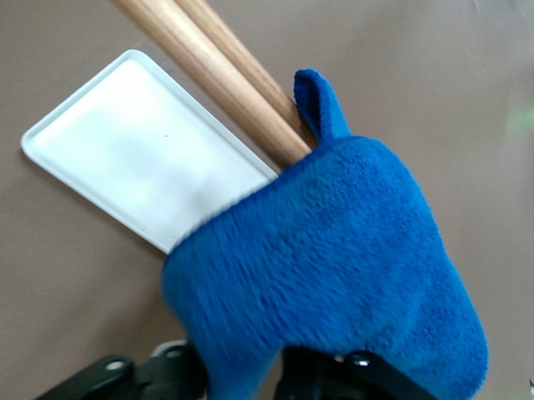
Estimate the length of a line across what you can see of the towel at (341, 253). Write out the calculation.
Real size: about 9.6 cm
Opposite edges: (183, 323), (431, 214)
Size in pixels = sqrt((431 - 183)^2 + (323 - 214)^2) = 271 px
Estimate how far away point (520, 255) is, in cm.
54.0
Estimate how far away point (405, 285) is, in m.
0.112
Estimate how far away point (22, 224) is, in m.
0.180
